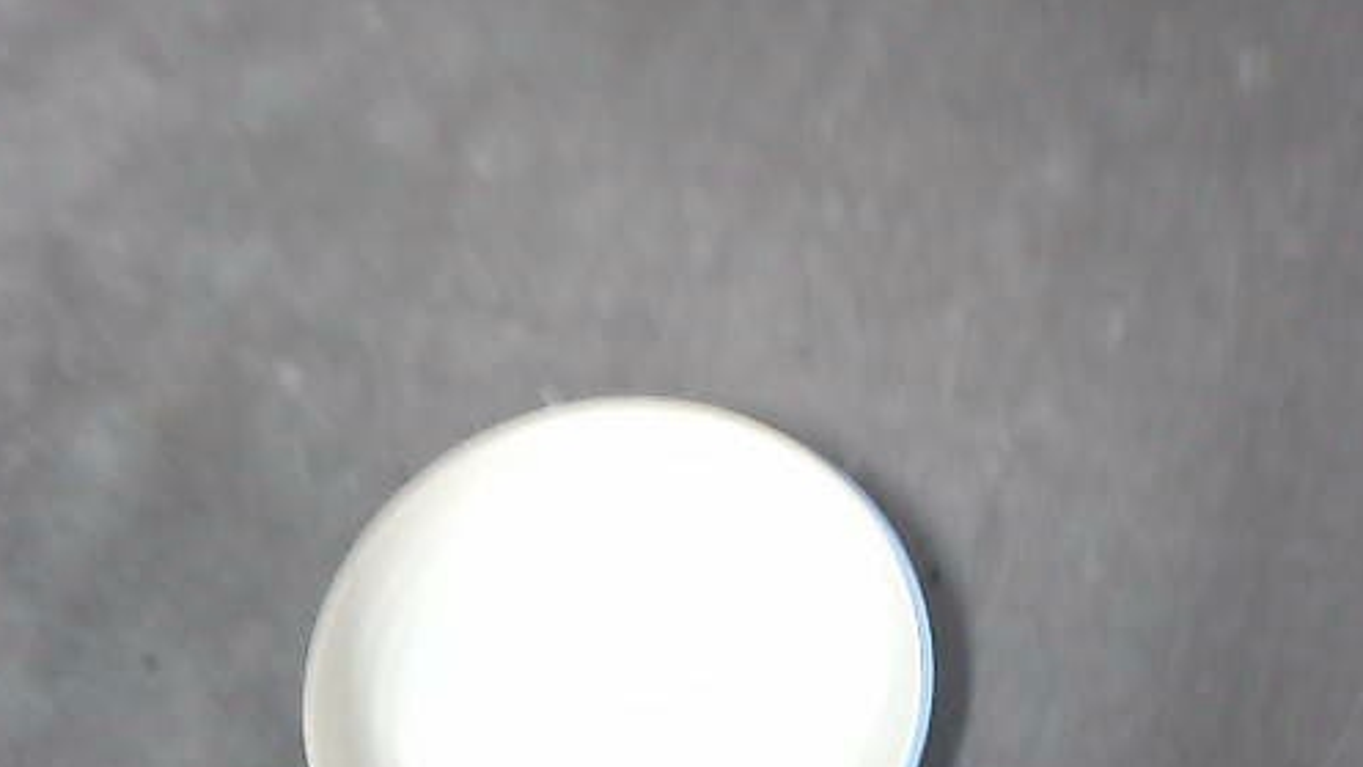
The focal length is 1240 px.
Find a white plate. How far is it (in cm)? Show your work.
Position in the image: (619, 669)
Edge pixels: (306, 692), (930, 692)
Size in pixels = 930 - 306 = 624 px
Actual size ≈ 21.2 cm
Distance from the camera = focal length * actual size / size in pixels = 1240 * 21.2 / 624 = 42.1 cm
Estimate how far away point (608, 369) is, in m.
0.497
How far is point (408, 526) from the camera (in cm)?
45.8
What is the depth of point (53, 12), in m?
0.708
